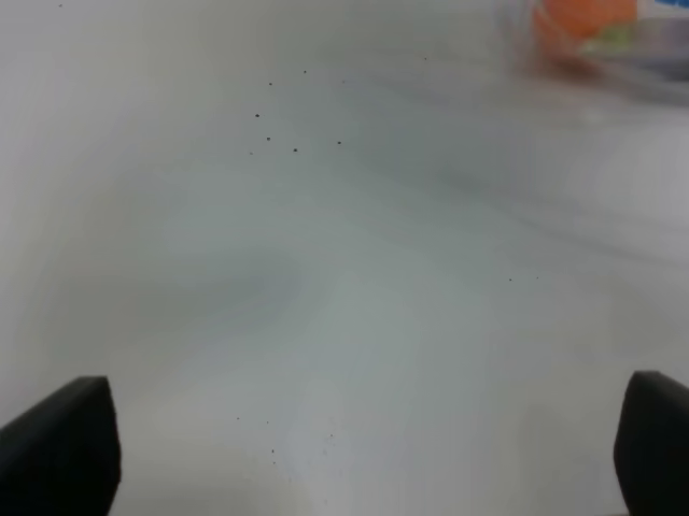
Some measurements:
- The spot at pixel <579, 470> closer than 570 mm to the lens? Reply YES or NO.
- YES
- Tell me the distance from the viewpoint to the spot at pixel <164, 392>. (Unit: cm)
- 41.0 cm
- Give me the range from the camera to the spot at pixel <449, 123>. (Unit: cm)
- 50.2 cm
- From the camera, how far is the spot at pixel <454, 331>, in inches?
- 16.8 in
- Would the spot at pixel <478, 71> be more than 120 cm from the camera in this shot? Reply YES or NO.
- NO
